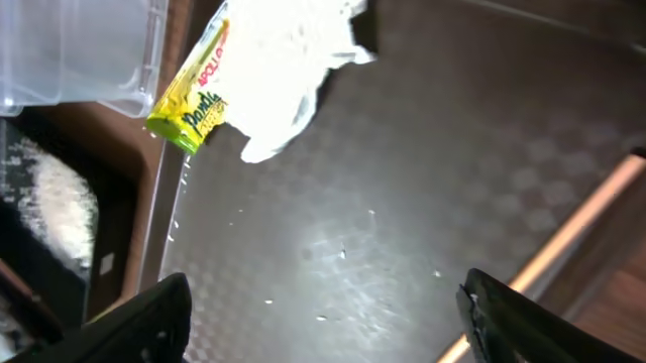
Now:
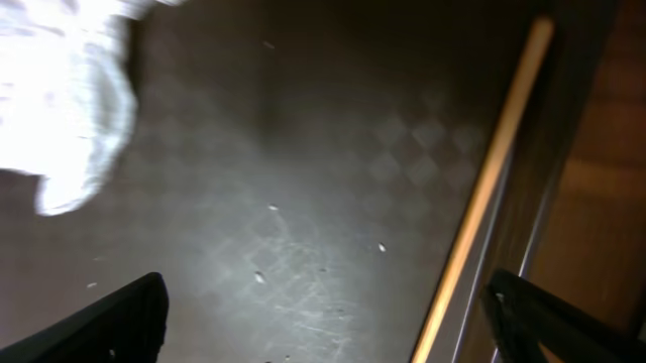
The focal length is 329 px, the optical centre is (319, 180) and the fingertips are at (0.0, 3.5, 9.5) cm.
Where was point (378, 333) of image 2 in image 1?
[409, 336]
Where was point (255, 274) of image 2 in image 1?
[341, 251]
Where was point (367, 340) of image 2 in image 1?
[400, 338]
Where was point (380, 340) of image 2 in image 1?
[408, 342]
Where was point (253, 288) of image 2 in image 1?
[336, 260]
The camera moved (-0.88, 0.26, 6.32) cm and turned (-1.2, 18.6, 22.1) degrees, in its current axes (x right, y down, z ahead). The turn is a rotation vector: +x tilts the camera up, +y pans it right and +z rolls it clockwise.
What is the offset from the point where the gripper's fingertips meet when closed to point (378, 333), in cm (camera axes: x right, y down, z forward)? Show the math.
Match in image 1: (409, 336)
Lens distortion: small
Without the rotation = (409, 336) rotated by (1.2, -18.6, -22.1) degrees = (349, 296)
Disparity in y = 296 - 333 = -37 px
Pixels from centre = 296 - 180 = 116 px
Depth = (focal length * move down - pixels from centre * move ahead) / disparity = (329 * 0.26 - 116 * 6.32) / (-37) = (85.54 - 733.12) / (-37) = -647.58 / (-37) = 17.5 cm
Right of the camera = (x - centre x) * depth / focal length = (378 - 319) * 17.5 / 329 = 3.1 cm
Down from the camera = (y - centre y) * depth / focal length = (333 - 180) * 17.5 / 329 = 8.1 cm
Offset = (right, down, depth) - fingertips = (3.1, 8.1, 17.5) - (0.0, 3.5, 9.5) = (3.1, 4.6, 8.0) cm
Between the fingers? no
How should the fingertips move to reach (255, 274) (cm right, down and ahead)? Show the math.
Match in image 1: (341, 251)
Lens distortion: small
Without the rotation = (341, 251) rotated by (1.2, -18.6, -22.1) degrees = (260, 252)
Disparity in y = 252 - 274 = -22 px
Pixels from centre = 252 - 180 = 72 px
Depth = (focal length * move down - pixels from centre * move ahead) / disparity = (329 * 0.26 - 72 * 6.32) / (-22) = (85.54 - 455.04) / (-22) = -369.5 / (-22) = 16.8 cm
Right of the camera = (x - centre x) * depth / focal length = (255 - 319) * 16.8 / 329 = -3.3 cm
Down from the camera = (y - centre y) * depth / focal length = (274 - 180) * 16.8 / 329 = 4.8 cm
Offset = (right, down, depth) - fingertips = (-3.3, 4.8, 16.8) - (0.0, 3.5, 9.5) = (-3.3, 1.3, 7.3) cm
Between the fingers? no
